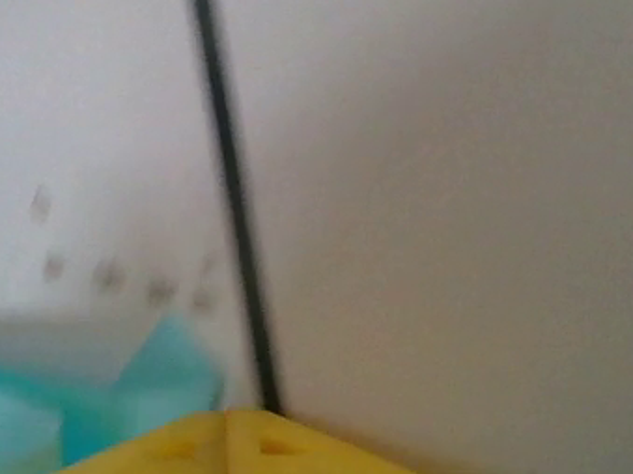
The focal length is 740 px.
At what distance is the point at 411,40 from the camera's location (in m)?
0.08

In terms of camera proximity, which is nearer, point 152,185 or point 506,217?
point 506,217

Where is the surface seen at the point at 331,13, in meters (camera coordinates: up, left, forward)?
(0.024, -0.002, 0.080)

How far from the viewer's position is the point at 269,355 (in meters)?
0.09

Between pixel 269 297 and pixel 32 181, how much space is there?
0.148ft

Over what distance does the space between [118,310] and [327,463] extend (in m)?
0.04

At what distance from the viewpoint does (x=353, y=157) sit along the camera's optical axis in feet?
0.27

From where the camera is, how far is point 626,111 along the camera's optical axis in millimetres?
68

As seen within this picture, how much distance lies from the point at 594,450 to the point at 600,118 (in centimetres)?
3.1

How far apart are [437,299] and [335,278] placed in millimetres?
12

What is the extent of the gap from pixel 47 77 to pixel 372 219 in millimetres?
55

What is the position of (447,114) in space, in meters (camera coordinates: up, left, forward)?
(0.012, -0.013, 0.076)

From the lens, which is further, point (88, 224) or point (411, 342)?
point (88, 224)

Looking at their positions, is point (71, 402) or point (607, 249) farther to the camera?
point (71, 402)

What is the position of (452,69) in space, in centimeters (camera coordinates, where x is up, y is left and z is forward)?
(1.7, -1.3, 7.5)

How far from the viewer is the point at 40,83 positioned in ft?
0.34

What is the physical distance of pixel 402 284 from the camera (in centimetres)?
8.2

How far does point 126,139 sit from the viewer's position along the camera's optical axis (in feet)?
0.32

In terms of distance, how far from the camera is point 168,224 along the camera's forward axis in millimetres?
97

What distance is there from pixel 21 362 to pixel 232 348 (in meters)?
0.04

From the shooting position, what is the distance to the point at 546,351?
7.6 centimetres
